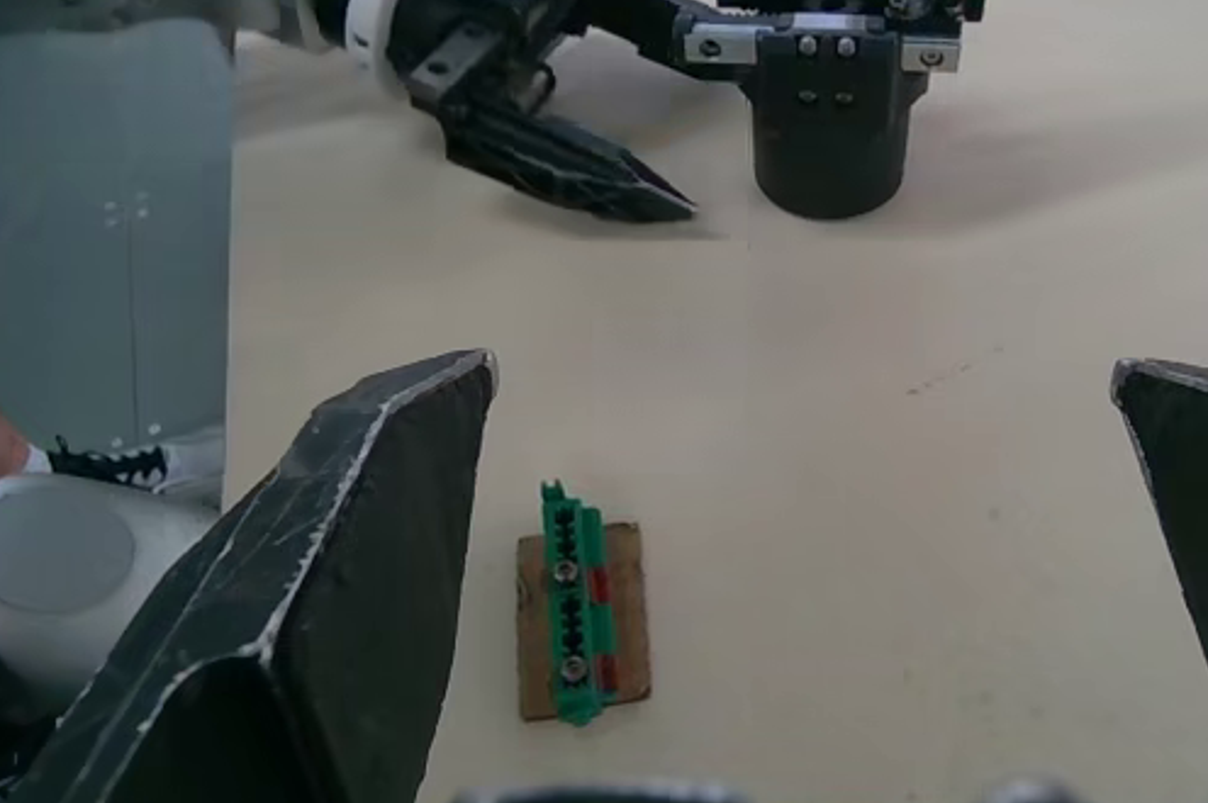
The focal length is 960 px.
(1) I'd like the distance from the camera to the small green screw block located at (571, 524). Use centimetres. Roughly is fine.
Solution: 20 centimetres
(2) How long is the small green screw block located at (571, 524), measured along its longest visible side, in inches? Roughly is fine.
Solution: 2 inches
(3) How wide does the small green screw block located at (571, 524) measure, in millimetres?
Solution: 12 millimetres
